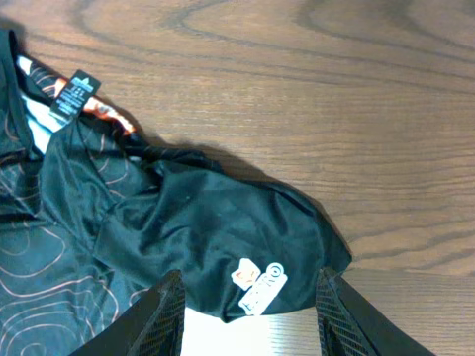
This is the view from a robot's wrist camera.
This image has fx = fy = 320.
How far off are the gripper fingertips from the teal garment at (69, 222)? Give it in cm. approx. 30.9cm
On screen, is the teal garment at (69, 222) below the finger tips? no
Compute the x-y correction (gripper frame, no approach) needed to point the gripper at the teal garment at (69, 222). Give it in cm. left: 19.1cm; down: 11.4cm
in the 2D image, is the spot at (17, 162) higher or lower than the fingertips higher
